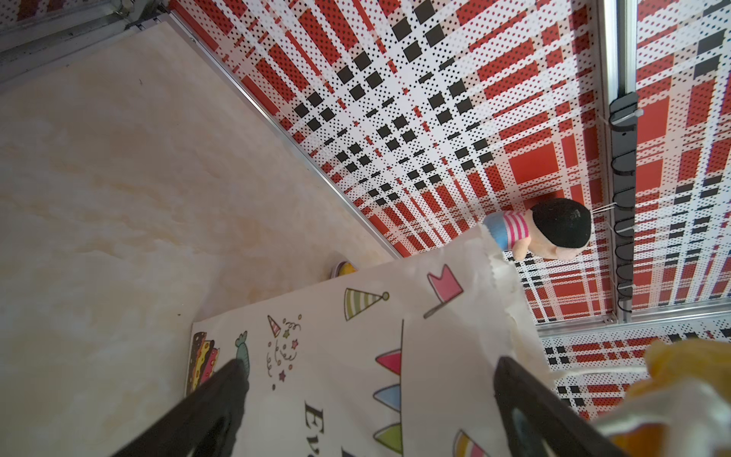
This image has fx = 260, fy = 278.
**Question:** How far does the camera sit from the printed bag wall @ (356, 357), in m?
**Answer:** 0.133

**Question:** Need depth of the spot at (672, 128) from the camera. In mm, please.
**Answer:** 392

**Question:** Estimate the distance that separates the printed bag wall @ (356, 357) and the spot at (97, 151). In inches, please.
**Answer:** 11.1

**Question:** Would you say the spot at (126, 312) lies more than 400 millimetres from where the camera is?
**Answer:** no

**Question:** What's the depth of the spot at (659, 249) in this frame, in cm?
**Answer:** 58.2

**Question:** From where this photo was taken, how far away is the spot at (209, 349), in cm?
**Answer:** 21.6

